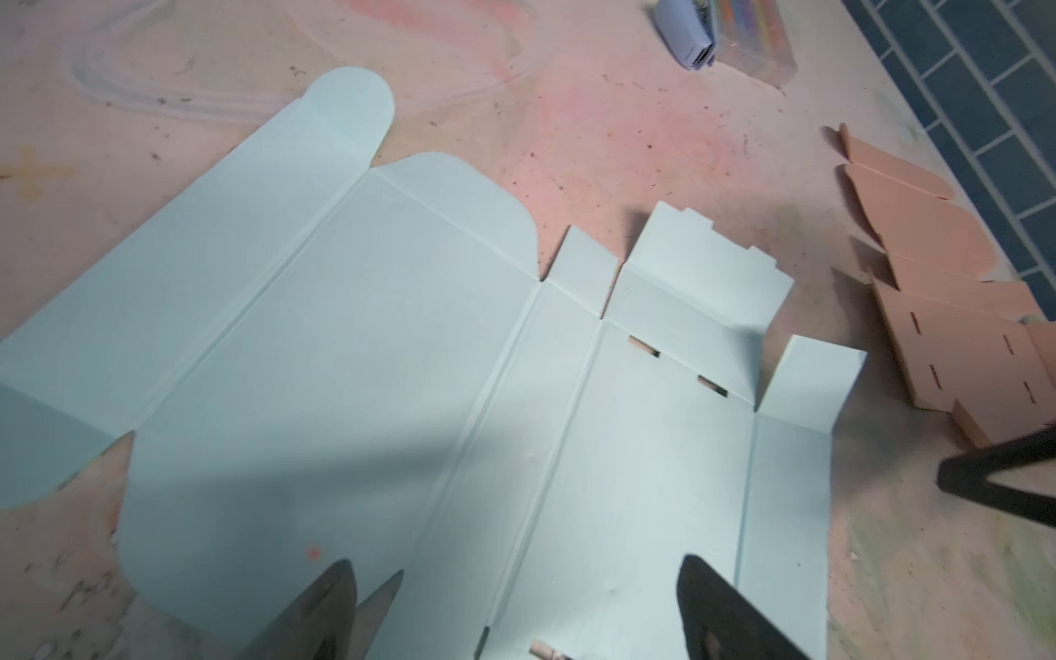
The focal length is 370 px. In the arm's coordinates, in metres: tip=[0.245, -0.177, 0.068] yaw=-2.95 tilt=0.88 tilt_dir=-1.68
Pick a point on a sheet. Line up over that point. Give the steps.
Sheet: pixel (400, 372)
Going straight down, the gripper lands at: (457, 552)
Gap right in the image ≈ -0.028 m
Gap up in the image ≈ 0.069 m
Image right, in the arm's axes = (cos(yaw), sin(yaw)) = (cos(-2.95), sin(-2.95)) = (-0.982, -0.190)
Image up, in the arm's axes = (-sin(yaw), cos(yaw)) = (0.190, -0.982)
Move = gap right × image right + gap up × image up = -0.028 × (-0.982, -0.190) + 0.069 × (0.190, -0.982) = (0.041, -0.062) m
Goal = tip + move = (0.245, -0.177) + (0.041, -0.062) = (0.286, -0.239) m
Length of the move = √(0.041² + (-0.062)²) = 0.074 m
Already lined up (within 0.02 m)? 0.074 ≥ 0.02, so no
